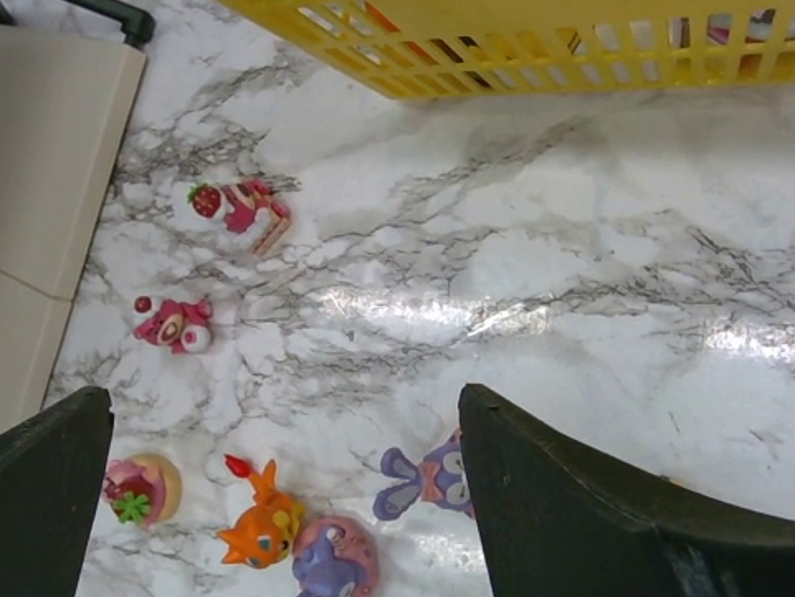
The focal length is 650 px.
Input: the pink figurine near (177, 324), width
(in centimeters)
Output: 3.6 centimeters.
Input: Please estimate the real-world length of the pink figurine near (177, 324), taking its longest visible dimension. (in centimeters)
Output: 5.4 centimeters.
Input: depth from camera for the orange figurine near (261, 538)
(in centimeters)
Output: 40.8 centimeters.
Input: The purple-eared rabbit toy near (438, 480) or the pink figurine near (177, 324), farther from camera?
Output: The pink figurine.
